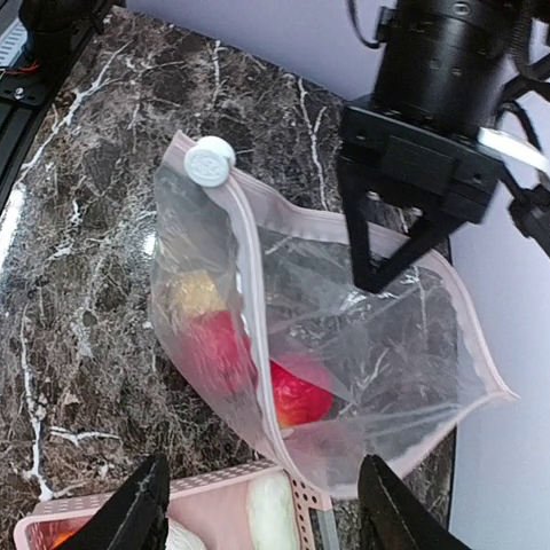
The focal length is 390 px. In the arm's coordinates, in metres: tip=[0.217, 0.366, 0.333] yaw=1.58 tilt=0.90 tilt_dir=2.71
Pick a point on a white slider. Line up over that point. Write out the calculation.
White slider: pixel (211, 159)
Going straight down, the gripper lands at: (117, 420)
Offset right in the image ≈ -0.014 m, after correcting for the viewing angle (in raw pixels, the point is right of the landing spot)
Offset up in the image ≈ 0.100 m
Image right, in the arm's axes = (cos(yaw), sin(yaw)) = (cos(1.58), sin(1.58)) = (-0.009, 1.000)
Image up, in the arm's axes = (-sin(yaw), cos(yaw)) = (-1.000, -0.009)
Move = offset right × image right + offset up × image up = -0.014 × (-0.009, 1.000) + 0.100 × (-1.000, -0.009) = (-0.100, -0.015) m
New position = tip + move = (0.217, 0.366) + (-0.100, -0.015) = (0.117, 0.351) m
Distance to move = √((-0.100)² + (-0.015)²) = 0.101 m
Lined up to begin with (within 0.02 m)? 0.101 ≥ 0.02, so no
